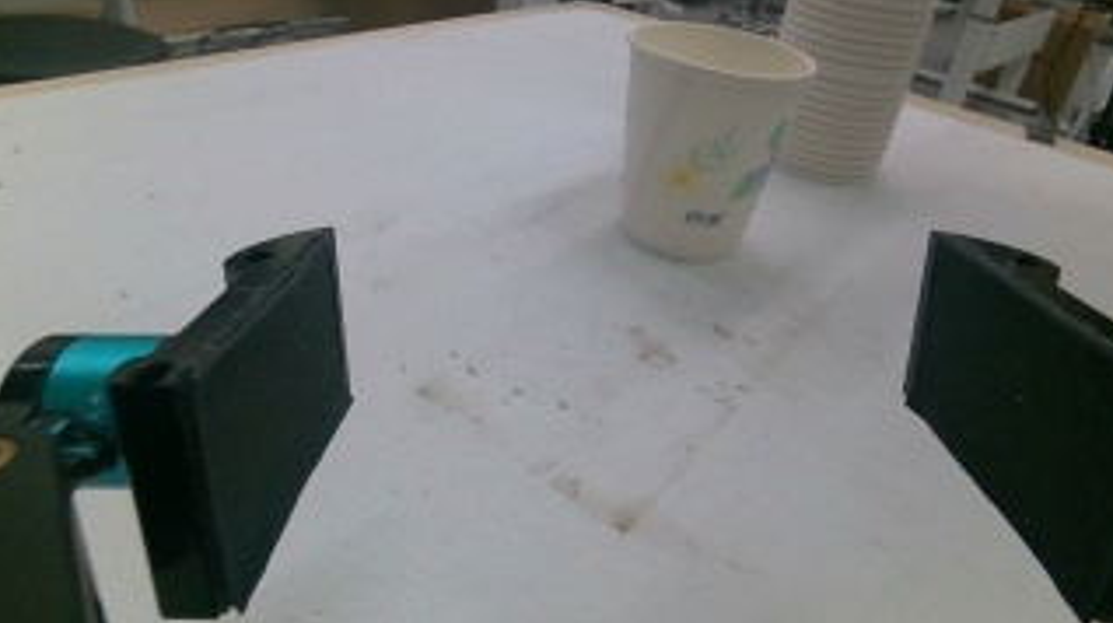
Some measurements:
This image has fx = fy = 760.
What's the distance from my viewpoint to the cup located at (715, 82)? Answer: 26.2 cm
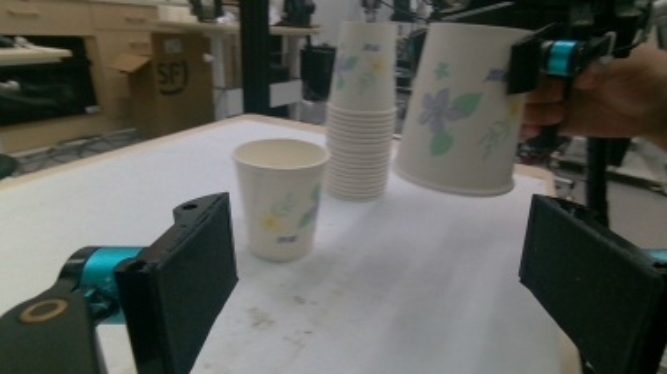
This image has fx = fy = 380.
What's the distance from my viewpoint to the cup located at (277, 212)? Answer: 27.4 cm
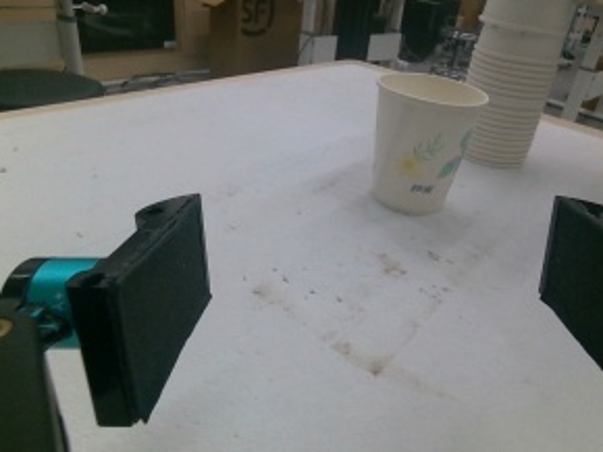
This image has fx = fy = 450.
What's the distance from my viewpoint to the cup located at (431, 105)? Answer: 26.2 cm
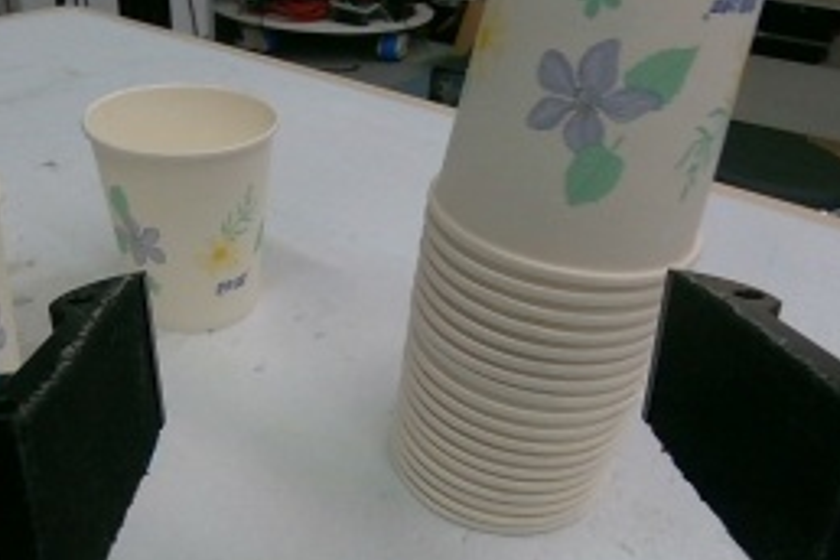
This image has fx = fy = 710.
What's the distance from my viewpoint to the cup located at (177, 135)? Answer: 28.8 cm
